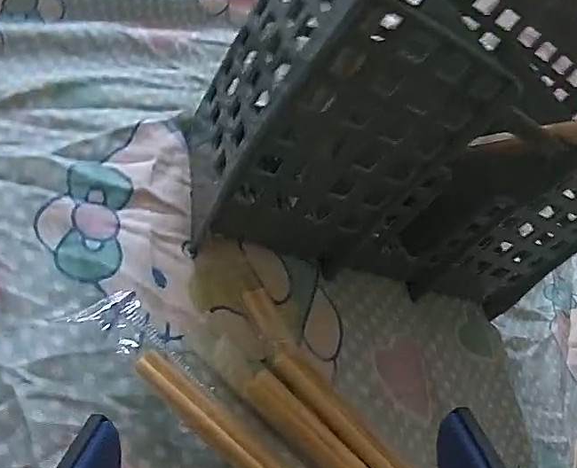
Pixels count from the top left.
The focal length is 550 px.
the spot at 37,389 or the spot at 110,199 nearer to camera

The spot at 37,389

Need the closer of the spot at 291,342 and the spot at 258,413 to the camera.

The spot at 258,413

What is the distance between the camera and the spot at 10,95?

0.179 m

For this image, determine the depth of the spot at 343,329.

0.200 m

